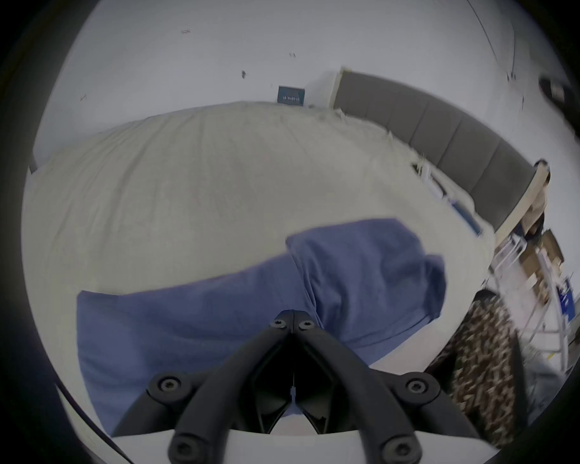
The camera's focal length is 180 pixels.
Pixel (397,169) lies at roughly 44.1 cm from the camera.
The camera depth at pixel (217,152) is 33.6 cm.
The estimated distance from pixel (397,169) to pixel (206,164) is 49.3 cm.
Between pixel (206,164) and pixel (360,130), the one that lies farther from the camera is pixel (360,130).
The actual distance between pixel (423,308) and pixel (360,130) is close to 73.4 cm.
In camera coordinates, pixel (287,245) has a depth of 21.2 cm.
